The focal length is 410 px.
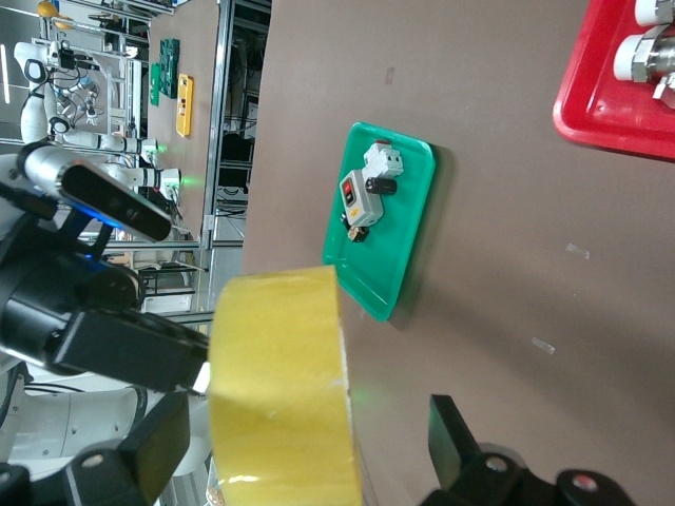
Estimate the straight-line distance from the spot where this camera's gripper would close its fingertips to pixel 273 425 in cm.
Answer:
3.2

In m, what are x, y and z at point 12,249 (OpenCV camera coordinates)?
(-0.179, -0.003, 0.220)

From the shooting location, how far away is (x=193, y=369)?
0.710ft

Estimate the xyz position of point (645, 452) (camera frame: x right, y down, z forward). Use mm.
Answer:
(317, 206, 420)

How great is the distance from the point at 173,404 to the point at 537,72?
56.1cm

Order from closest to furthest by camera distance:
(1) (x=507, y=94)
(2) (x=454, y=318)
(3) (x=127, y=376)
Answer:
(3) (x=127, y=376)
(1) (x=507, y=94)
(2) (x=454, y=318)

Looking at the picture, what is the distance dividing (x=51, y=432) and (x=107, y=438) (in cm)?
7.7

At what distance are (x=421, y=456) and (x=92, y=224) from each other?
0.66 metres

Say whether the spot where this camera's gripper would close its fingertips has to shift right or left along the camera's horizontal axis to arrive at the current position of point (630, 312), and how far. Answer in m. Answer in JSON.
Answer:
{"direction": "right", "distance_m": 0.319}

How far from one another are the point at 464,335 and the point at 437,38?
481 mm

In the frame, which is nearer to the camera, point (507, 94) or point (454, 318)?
point (507, 94)

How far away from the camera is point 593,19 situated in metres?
0.42

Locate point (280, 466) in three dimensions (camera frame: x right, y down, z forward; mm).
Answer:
(-20, 70, 134)

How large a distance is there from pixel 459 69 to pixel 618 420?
51.5cm

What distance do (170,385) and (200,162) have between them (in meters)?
2.06

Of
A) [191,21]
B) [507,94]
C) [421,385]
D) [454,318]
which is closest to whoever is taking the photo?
[507,94]

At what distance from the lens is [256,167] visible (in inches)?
54.75

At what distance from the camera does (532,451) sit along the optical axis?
529mm

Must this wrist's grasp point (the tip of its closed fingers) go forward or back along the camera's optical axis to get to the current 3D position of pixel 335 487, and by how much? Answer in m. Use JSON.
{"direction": "back", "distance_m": 0.031}

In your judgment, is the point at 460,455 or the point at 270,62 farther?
the point at 270,62

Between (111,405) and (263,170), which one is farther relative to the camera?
(263,170)

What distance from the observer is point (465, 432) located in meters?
0.12

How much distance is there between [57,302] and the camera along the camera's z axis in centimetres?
21.2

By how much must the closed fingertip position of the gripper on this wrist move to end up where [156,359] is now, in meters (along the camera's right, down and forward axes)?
(-0.085, -0.005, 0.048)

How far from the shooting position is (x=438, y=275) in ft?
2.20

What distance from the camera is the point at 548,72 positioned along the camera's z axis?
0.50 meters

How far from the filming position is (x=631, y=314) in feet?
1.41
